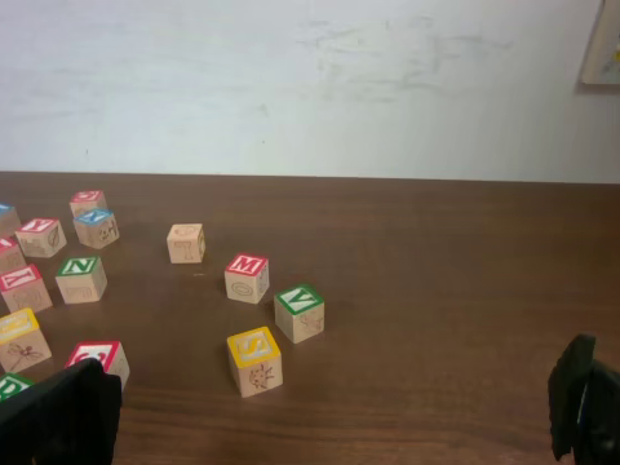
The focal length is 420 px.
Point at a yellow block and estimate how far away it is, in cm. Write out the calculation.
Pixel: (255, 348)
Endpoints: (232, 353), (274, 340)
Apparent size = √((274 − 232)² + (353 − 340)²) = 44 px
Physical size ≈ 3.0 cm
Depth = focal length × physical size ÷ apparent size = 420 × 3.0 ÷ 44 = 28.6 cm
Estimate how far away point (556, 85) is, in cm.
55.2
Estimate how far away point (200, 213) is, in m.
0.52
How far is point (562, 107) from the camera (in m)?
0.56
